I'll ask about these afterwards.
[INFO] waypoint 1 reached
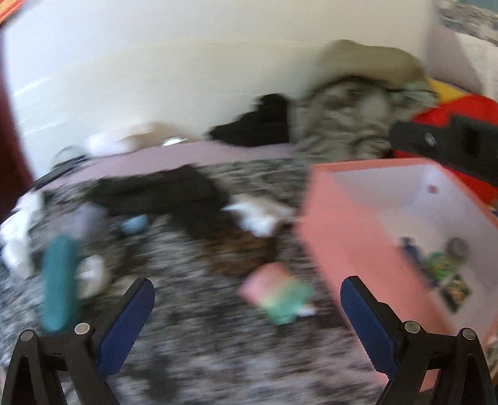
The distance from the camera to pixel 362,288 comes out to 3 inches.
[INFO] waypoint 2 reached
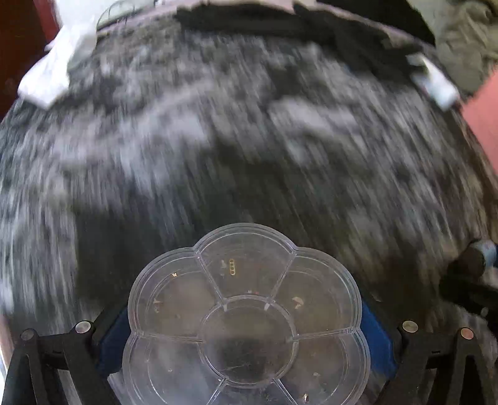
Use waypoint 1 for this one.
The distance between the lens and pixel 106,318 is 2 inches.
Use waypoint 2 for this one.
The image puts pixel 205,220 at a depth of 6 inches.
